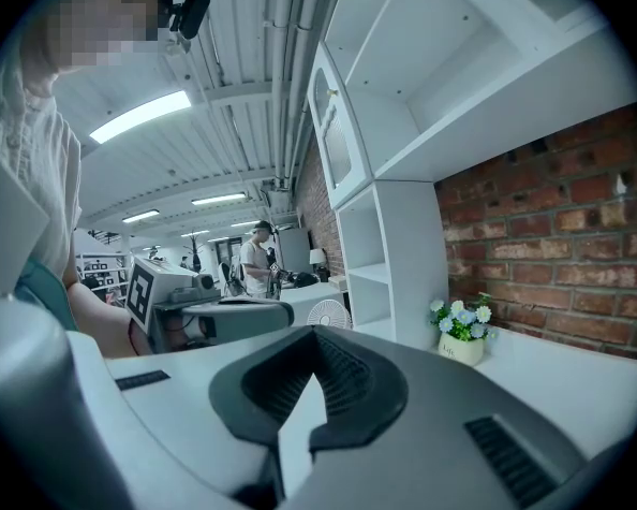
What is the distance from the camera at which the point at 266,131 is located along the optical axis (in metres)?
2.003

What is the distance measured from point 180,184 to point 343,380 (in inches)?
165.40

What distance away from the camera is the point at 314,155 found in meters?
1.837

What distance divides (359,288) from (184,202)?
433.5cm

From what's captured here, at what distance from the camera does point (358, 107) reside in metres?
0.353

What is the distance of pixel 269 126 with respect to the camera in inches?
74.74

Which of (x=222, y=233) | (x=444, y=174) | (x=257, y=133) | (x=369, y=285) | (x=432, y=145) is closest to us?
(x=432, y=145)

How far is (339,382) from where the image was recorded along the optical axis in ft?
0.269

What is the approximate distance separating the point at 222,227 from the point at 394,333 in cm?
415.8

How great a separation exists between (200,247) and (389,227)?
171.24 inches

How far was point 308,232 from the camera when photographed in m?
2.818

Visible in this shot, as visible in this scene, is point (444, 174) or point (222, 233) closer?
point (444, 174)

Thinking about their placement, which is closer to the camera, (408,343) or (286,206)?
(408,343)

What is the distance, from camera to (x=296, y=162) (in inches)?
101.95

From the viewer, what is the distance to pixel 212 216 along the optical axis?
11.428 feet

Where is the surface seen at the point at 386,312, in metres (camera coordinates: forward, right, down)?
(0.673, 0.302, 0.260)

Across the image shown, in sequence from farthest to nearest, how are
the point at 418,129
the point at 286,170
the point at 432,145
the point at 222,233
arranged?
the point at 222,233 > the point at 286,170 > the point at 418,129 > the point at 432,145

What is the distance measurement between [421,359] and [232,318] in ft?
0.449

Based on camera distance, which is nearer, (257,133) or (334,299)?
(334,299)

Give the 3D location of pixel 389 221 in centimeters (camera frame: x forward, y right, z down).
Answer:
(36.8, 17.2, -8.0)

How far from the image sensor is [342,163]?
1.606 ft

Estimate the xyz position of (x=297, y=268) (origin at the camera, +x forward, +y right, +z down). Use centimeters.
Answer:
(270.5, -35.1, 23.5)

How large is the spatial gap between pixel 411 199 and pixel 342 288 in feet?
3.265
